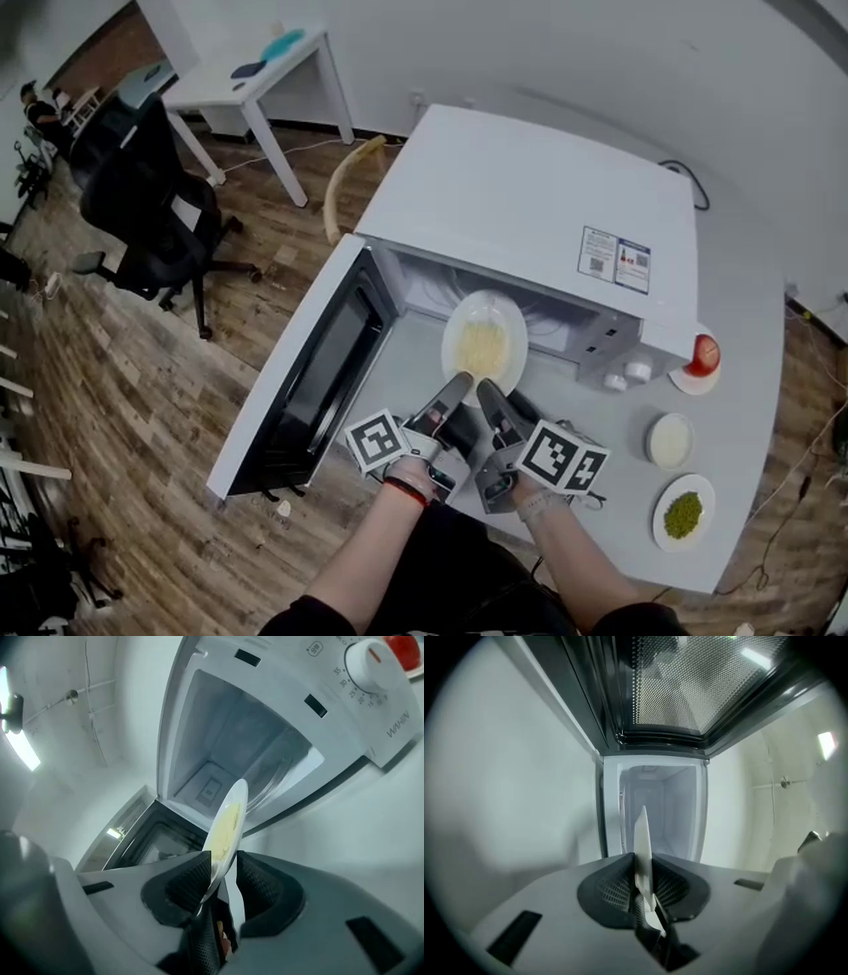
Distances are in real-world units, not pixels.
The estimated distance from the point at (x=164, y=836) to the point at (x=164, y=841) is 0.5 inches.
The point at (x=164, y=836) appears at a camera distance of 11.1 inches.
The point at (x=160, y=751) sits 7.1 inches from the camera.
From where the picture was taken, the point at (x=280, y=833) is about 6.8 inches away.
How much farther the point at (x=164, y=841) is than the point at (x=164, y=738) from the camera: 4.8 inches.
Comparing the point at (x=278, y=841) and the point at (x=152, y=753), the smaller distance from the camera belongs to the point at (x=278, y=841).
